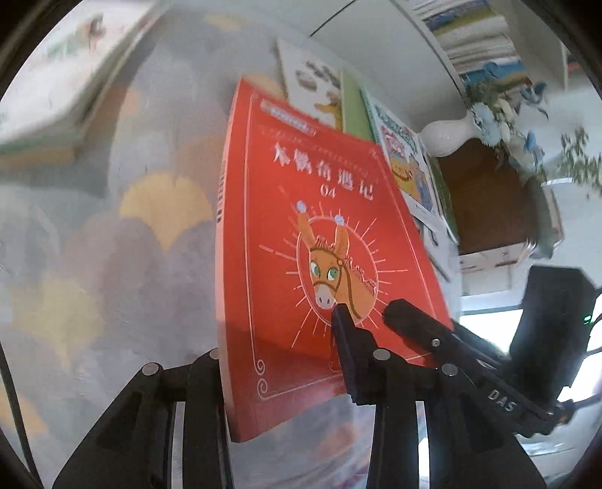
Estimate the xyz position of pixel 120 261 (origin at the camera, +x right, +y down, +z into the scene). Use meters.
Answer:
(-0.094, 0.006, 0.096)

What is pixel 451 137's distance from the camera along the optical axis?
1.350 ft

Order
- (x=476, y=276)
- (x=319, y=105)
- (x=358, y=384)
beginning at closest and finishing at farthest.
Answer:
1. (x=358, y=384)
2. (x=319, y=105)
3. (x=476, y=276)

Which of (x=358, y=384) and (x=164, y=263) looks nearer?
(x=358, y=384)

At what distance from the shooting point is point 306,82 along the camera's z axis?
0.734 feet

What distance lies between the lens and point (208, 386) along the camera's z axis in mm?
62

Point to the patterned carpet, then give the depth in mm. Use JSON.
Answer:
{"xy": [113, 263], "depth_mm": 93}

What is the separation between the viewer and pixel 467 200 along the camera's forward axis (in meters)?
0.504

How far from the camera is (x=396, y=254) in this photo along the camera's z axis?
0.609 feet

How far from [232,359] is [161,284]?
0.205 feet

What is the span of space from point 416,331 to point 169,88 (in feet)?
0.864

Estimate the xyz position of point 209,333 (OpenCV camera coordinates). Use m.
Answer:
(-0.052, 0.048, 0.121)

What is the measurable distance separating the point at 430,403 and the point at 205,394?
0.249 ft

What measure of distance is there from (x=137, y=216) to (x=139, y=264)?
0.027 metres

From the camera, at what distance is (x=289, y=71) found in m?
0.208

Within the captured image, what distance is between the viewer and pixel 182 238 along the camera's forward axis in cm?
12.1

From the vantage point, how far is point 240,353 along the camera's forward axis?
0.083m

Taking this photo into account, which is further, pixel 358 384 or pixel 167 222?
pixel 167 222
